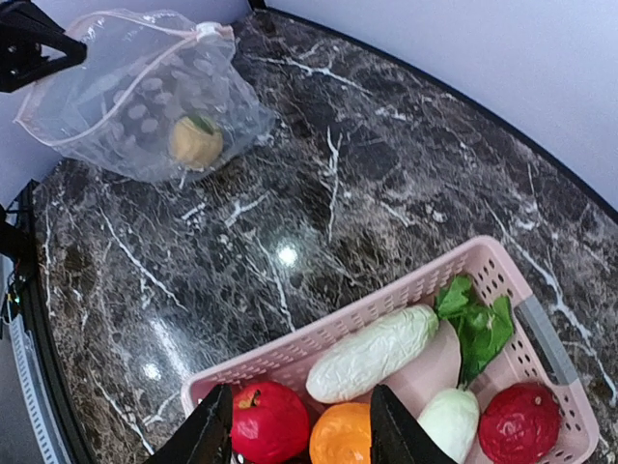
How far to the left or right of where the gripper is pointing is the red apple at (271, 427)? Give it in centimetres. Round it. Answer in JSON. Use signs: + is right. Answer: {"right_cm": -2}
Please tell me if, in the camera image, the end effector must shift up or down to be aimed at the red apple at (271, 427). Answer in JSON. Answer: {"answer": "down"}
